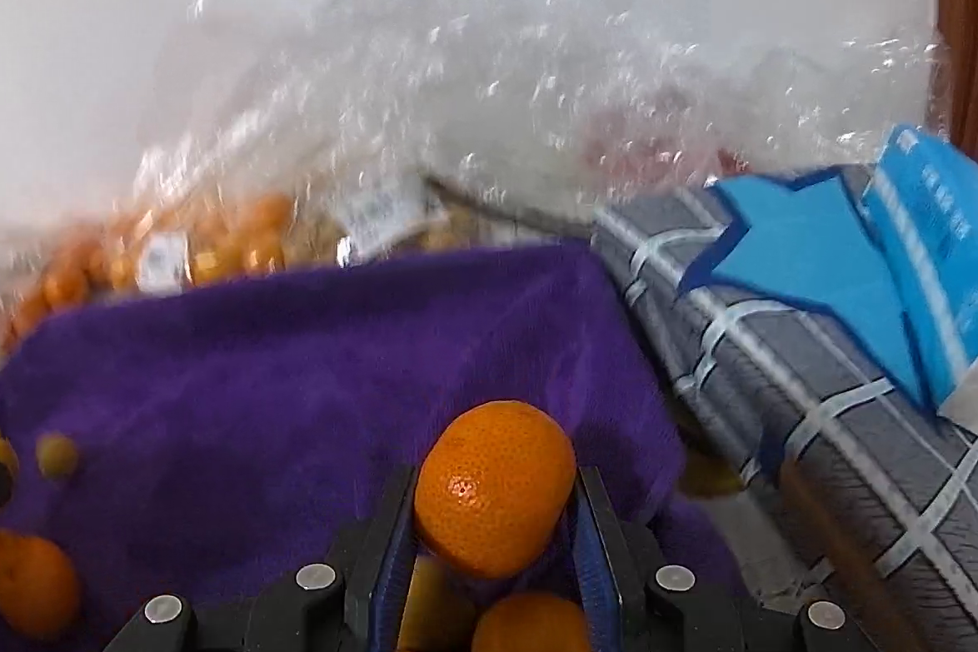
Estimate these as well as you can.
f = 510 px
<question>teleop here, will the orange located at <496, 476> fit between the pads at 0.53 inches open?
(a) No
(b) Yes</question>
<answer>(a)</answer>
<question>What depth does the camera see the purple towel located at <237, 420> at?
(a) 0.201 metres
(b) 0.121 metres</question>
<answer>(a)</answer>
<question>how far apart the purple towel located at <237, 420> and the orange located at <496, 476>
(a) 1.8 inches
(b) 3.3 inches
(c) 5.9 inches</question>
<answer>(c)</answer>
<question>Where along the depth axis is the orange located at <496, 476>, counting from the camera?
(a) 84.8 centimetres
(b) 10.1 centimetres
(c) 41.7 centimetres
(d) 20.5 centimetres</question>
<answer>(b)</answer>
